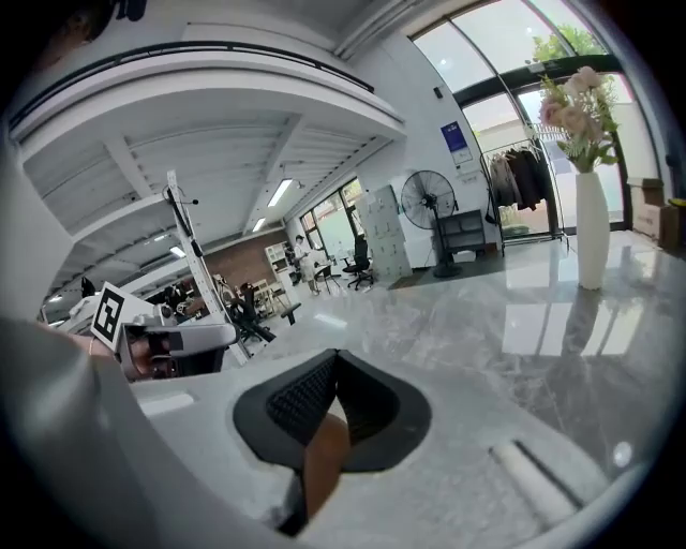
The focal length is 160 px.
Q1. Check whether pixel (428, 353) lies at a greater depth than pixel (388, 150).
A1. No

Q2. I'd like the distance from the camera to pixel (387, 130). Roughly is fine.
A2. 2.0 m

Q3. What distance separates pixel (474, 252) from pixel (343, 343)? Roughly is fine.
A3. 2.7 m

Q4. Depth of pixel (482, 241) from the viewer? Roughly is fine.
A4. 2.0 m

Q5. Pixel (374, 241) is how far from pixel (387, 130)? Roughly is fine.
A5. 2.0 m

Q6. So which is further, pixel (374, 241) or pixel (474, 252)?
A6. Pixel (374, 241)

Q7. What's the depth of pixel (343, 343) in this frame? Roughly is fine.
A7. 0.3 m

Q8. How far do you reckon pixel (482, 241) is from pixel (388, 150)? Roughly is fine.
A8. 2.3 m

